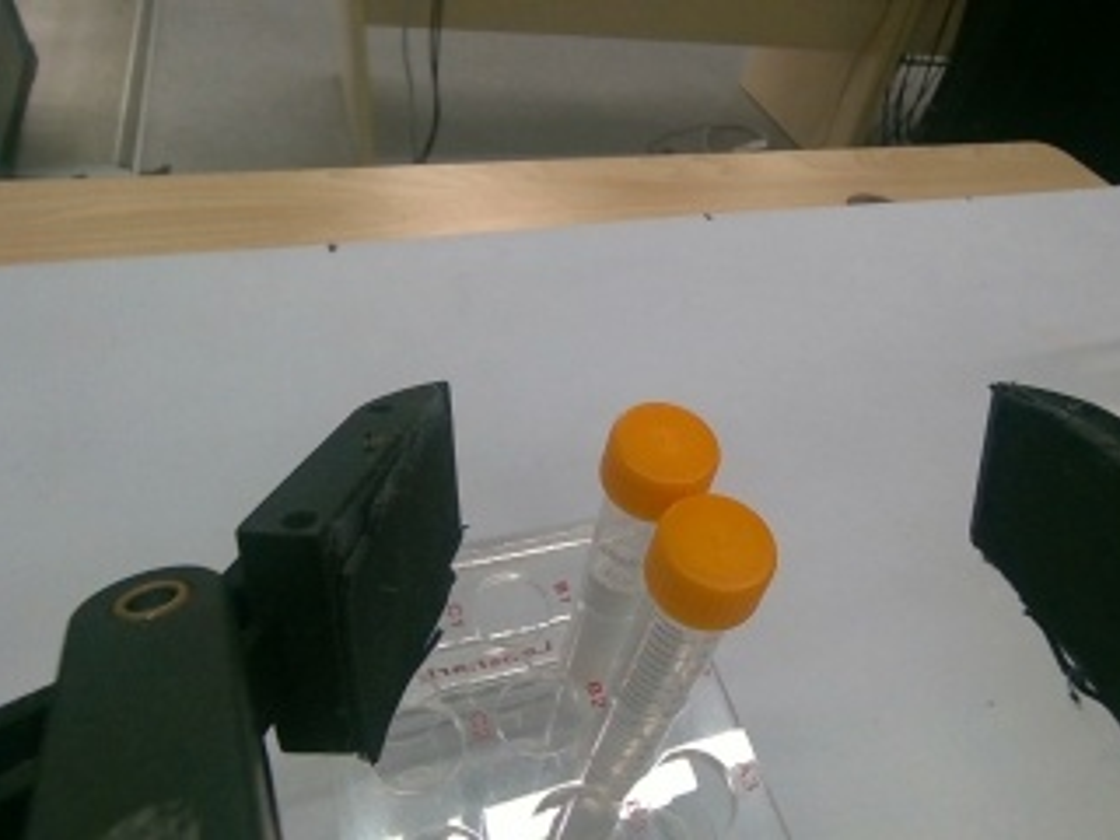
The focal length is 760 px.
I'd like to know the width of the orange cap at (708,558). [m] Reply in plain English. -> About 0.020m across.
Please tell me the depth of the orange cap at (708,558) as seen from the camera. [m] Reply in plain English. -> About 0.122m from the camera.
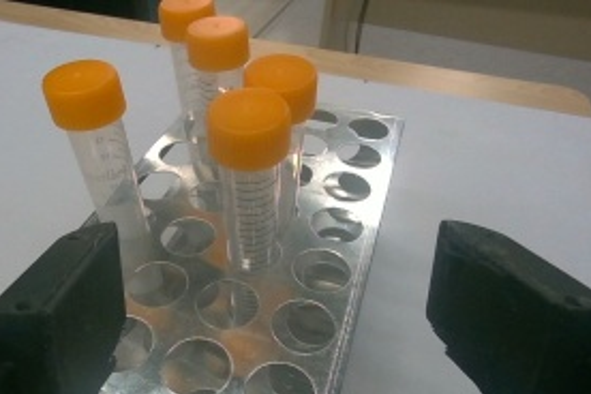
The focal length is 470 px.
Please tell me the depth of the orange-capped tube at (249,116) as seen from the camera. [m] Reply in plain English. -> About 0.110m from the camera.
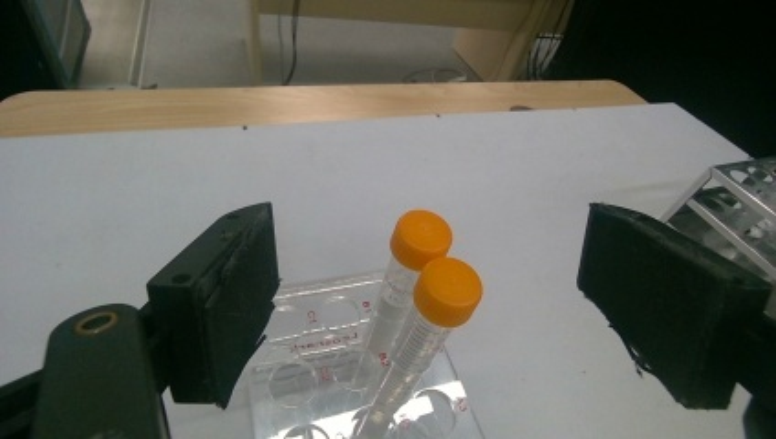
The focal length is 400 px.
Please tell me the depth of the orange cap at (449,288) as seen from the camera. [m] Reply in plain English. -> About 0.124m from the camera.
